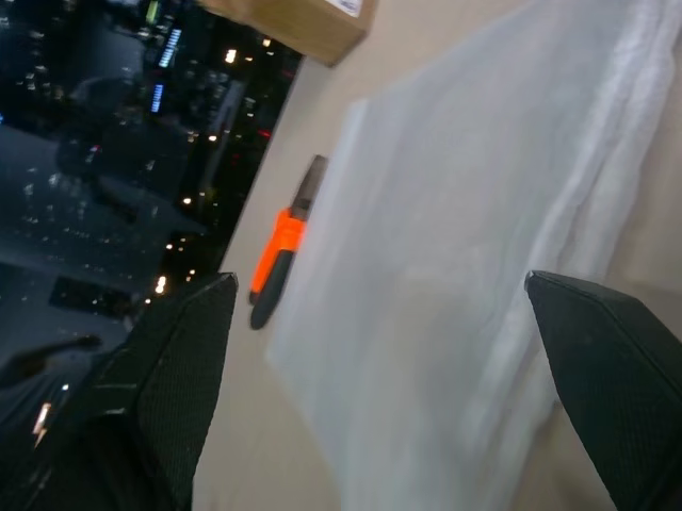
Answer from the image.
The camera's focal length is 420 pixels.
Comparing the spot at pixel <544, 215> and the spot at pixel <343, 61>, the smaller distance from the camera belongs to the spot at pixel <544, 215>.
Measured from the camera, the spot at pixel <643, 396> is 6cm away.
A string stretched from the spot at pixel <456, 292> to the spot at pixel <649, 243> would measure 6cm.
Between the spot at pixel <456, 292> and the spot at pixel <623, 251>, the lens is nearest to the spot at pixel <623, 251>.
